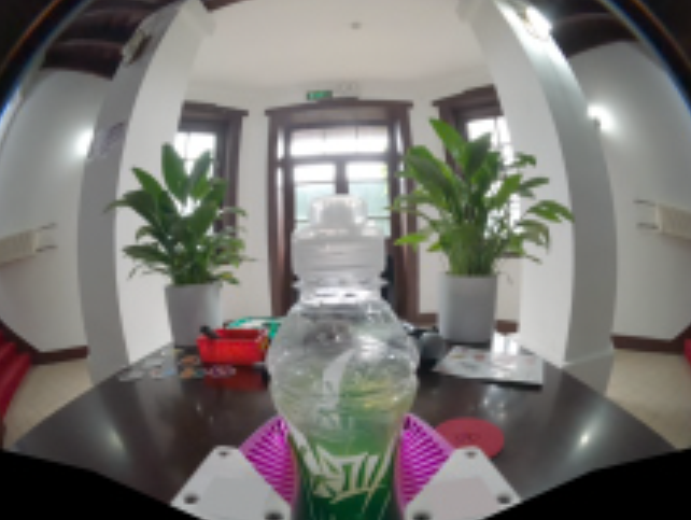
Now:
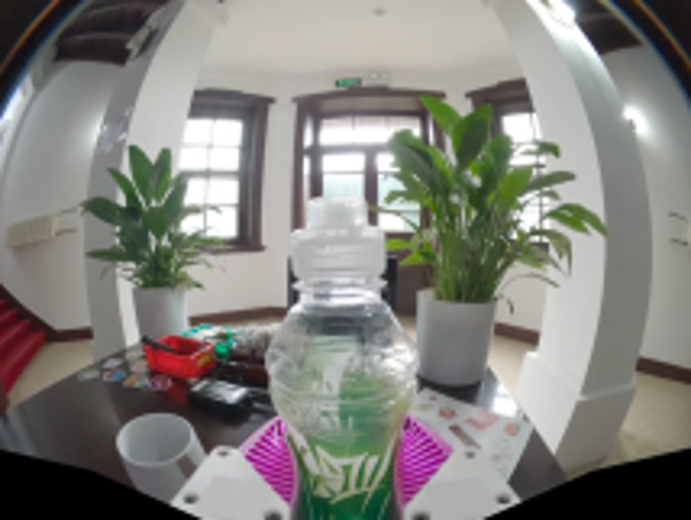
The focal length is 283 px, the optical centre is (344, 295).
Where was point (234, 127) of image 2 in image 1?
[207, 140]
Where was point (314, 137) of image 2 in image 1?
[286, 148]
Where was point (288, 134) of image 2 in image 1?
[262, 145]
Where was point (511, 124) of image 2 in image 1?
[476, 129]
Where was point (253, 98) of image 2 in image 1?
[227, 111]
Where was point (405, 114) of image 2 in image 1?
[373, 124]
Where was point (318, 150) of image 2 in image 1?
[289, 161]
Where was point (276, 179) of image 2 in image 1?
[250, 191]
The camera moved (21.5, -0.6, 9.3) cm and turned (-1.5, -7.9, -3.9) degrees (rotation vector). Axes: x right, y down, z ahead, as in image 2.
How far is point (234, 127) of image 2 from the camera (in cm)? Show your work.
Same point in image 1: (207, 140)
Lens distortion: too large to triangulate
Depth: about 294.5 cm
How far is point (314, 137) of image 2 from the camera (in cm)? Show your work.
Same point in image 1: (286, 148)
Lens distortion: too large to triangulate
Depth: about 324.7 cm
